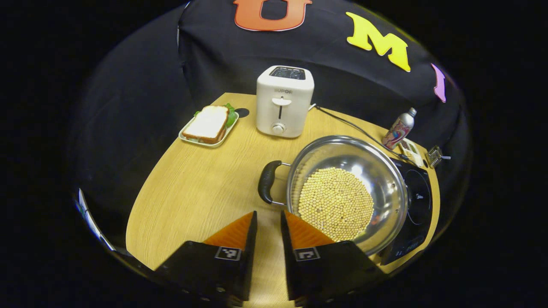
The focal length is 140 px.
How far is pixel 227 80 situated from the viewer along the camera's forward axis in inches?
19.11

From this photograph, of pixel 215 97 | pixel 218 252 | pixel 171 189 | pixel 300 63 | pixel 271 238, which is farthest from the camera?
pixel 215 97

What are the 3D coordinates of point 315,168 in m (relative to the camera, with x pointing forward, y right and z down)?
(0.278, 0.089, 0.027)

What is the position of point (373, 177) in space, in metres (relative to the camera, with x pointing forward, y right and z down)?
(0.250, 0.232, 0.054)

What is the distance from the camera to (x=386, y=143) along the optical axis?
352 millimetres

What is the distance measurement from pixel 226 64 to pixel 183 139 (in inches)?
16.07

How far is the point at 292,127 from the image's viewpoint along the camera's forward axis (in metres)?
0.31

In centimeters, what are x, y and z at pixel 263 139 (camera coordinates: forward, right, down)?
(33.9, -2.5, -5.1)

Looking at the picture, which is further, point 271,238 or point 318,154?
point 318,154

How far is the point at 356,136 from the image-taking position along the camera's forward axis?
385 mm

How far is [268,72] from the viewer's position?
27.1 cm

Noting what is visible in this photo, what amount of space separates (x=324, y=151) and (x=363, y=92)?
0.45 meters

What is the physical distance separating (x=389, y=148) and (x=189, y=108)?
86.8cm

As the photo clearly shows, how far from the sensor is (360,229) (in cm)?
19.4

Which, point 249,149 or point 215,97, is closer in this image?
point 249,149

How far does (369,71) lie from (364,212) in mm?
593

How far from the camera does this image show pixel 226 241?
8.2 centimetres

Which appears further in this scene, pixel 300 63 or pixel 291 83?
pixel 300 63

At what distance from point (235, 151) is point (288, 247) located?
0.26m

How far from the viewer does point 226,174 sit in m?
0.27

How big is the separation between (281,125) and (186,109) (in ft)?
1.72

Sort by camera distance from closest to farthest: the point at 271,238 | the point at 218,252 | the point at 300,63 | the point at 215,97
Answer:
the point at 218,252 → the point at 271,238 → the point at 300,63 → the point at 215,97

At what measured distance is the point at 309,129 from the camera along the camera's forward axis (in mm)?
383
